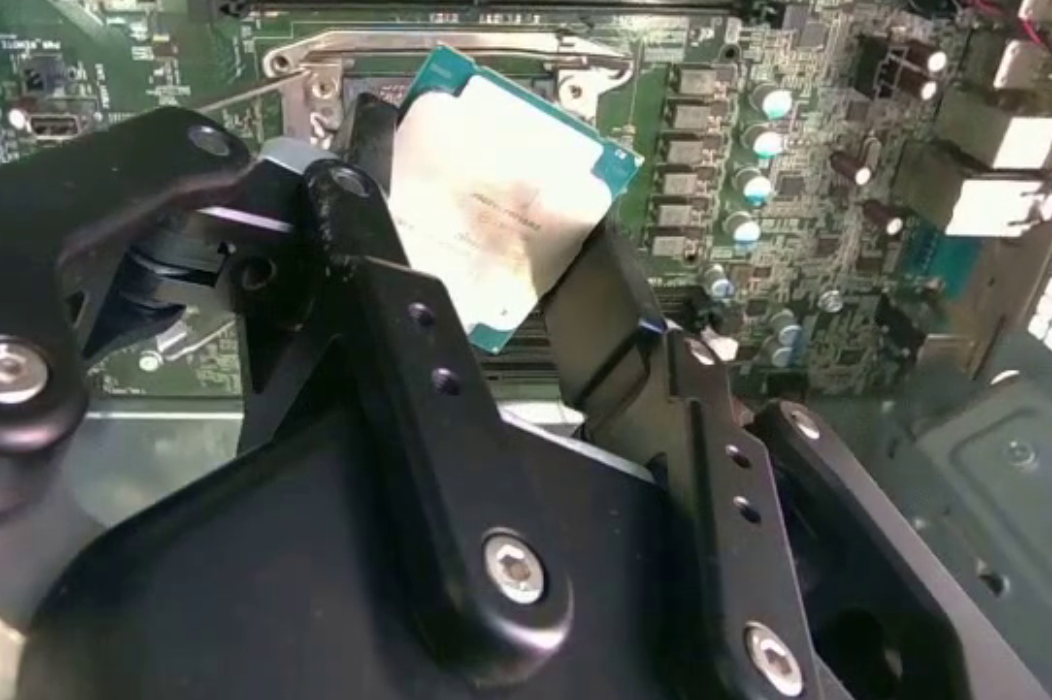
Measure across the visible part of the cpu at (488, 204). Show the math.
Actual size: about 4.2 cm
Endpoints: (394, 142), (572, 260)
Apparent size = sqrt((572 - 394)^2 + (260 - 142)^2) = 214 px
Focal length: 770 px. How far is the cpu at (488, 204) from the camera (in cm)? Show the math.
Depth = focal length * actual size / apparent size = 770 * 4.2 / 214 = 15.1 cm
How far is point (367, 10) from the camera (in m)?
0.21
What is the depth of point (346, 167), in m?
0.12
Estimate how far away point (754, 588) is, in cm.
7.4
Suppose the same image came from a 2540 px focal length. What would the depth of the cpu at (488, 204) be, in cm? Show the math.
Depth = focal length * actual size / apparent size = 2540 * 4.2 / 214 = 49.9 cm
